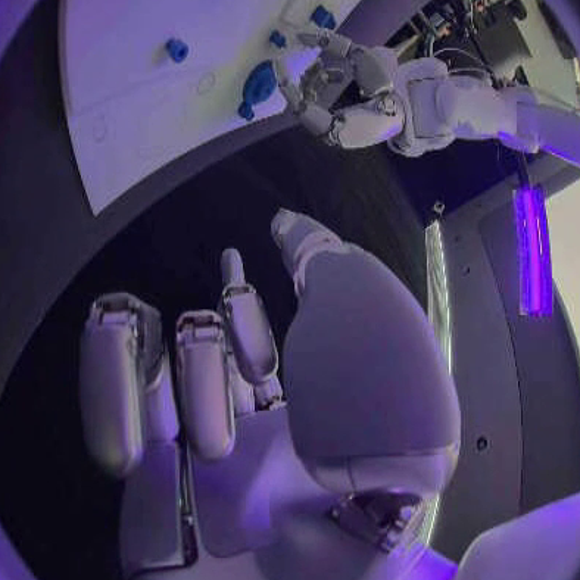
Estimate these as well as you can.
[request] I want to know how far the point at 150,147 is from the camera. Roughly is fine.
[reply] 16 cm
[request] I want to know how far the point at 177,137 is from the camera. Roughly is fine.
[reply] 19 cm
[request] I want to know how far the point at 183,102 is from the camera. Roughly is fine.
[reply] 15 cm
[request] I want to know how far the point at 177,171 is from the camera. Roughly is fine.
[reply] 27 cm
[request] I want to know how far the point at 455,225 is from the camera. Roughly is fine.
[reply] 222 cm
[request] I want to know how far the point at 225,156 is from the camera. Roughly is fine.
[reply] 35 cm
